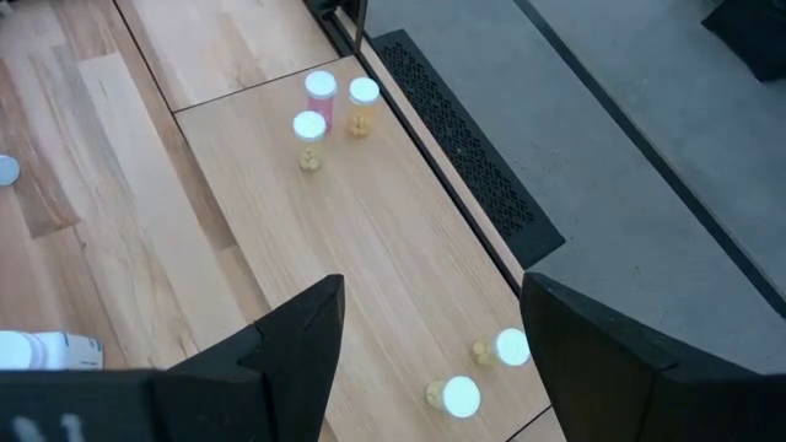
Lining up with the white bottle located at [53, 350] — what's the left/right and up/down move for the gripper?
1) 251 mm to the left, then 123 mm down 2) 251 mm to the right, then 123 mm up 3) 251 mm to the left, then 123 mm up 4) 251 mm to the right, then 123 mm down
1
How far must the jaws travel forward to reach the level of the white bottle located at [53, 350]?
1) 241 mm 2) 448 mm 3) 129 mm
3
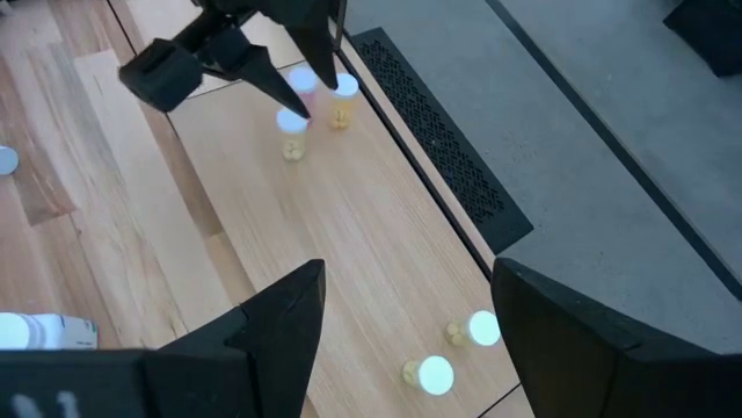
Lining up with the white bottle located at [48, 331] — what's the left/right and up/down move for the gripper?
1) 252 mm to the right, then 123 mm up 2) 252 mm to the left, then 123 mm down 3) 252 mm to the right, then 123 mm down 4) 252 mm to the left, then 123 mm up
2
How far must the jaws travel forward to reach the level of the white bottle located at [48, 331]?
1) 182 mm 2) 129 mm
2
